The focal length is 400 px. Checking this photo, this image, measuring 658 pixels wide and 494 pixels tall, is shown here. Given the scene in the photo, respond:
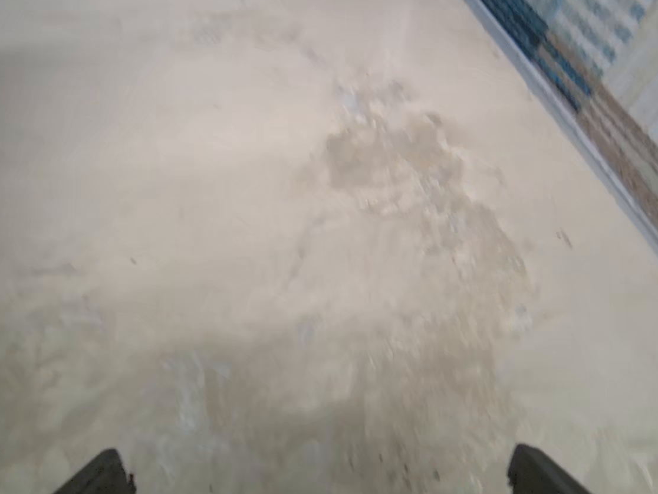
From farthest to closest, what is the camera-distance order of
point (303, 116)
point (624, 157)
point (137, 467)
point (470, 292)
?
point (624, 157)
point (303, 116)
point (470, 292)
point (137, 467)

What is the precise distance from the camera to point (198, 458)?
144mm

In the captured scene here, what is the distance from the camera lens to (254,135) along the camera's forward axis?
227mm

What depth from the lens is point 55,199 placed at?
193 millimetres

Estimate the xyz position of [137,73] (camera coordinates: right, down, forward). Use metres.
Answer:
(-0.120, -0.101, 0.246)

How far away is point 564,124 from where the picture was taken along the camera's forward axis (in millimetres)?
253

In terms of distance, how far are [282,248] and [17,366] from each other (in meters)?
0.115

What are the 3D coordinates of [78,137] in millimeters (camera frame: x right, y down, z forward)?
(-138, -56, 215)

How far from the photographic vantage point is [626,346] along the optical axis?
180mm

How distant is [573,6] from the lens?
30.7 cm

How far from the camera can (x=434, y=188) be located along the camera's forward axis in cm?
21.8

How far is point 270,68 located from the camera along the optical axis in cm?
25.8

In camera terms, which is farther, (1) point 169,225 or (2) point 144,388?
(1) point 169,225

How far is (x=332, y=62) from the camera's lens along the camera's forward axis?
0.266 m

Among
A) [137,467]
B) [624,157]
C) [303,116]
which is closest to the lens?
[137,467]

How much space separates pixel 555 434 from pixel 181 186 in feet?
0.647

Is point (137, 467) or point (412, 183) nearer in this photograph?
point (137, 467)

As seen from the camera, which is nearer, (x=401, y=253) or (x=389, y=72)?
(x=401, y=253)

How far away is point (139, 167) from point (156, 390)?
0.111m

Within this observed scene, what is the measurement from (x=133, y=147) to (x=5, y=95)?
0.292ft

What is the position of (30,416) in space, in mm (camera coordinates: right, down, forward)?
(-112, 59, 145)

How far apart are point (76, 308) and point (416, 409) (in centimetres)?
14.7

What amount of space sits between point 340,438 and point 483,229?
12.0 centimetres
